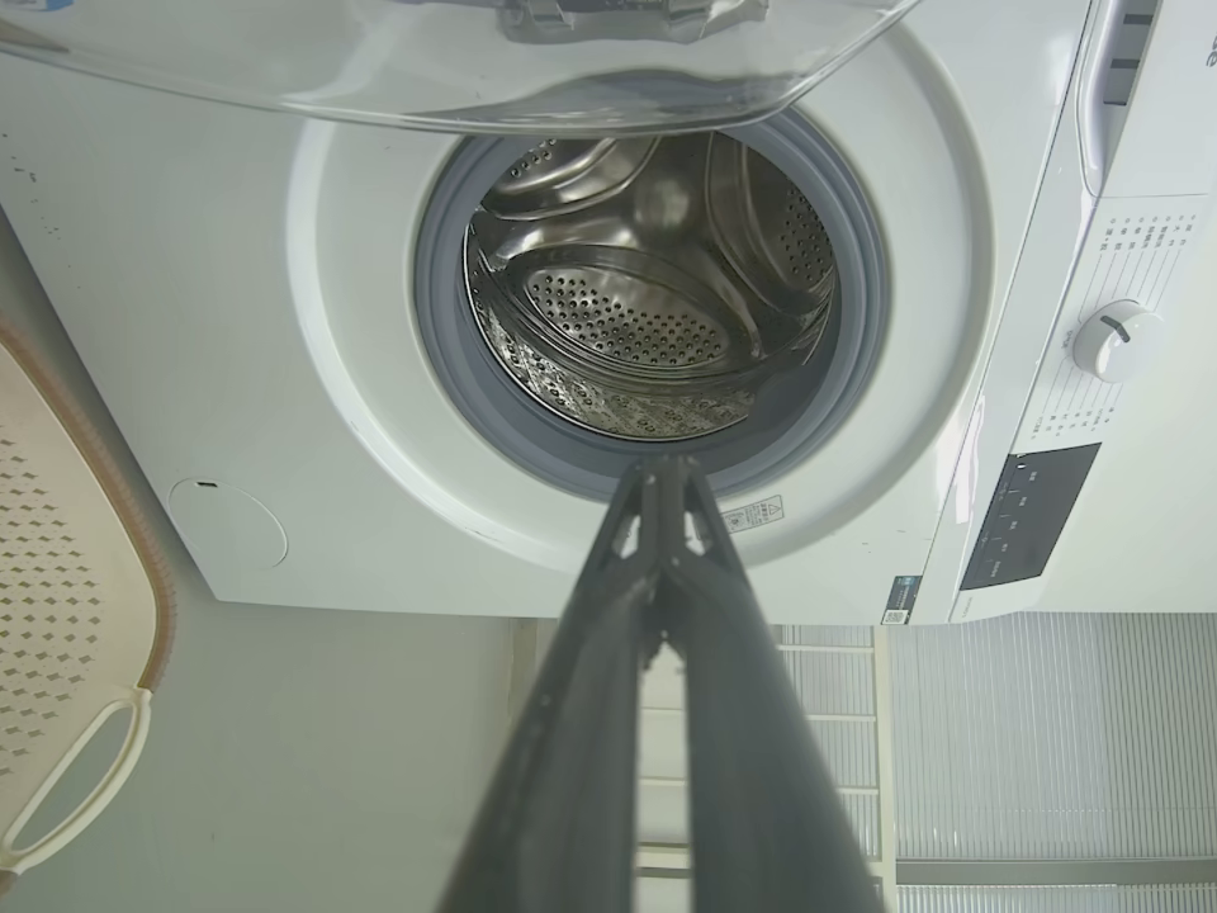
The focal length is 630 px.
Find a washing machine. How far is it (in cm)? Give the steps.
Pixel: (465, 251)
Endpoints: (58, 312), (1173, 312)
Size in pixels = 1173 − 58 = 1115 px
True size ≈ 84.2 cm
Depth = focal length × true size ÷ size in pixels = 630 × 84.2 ÷ 1115 = 47.6 cm
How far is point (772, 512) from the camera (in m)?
0.558
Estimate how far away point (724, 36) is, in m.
0.365
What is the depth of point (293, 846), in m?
0.811
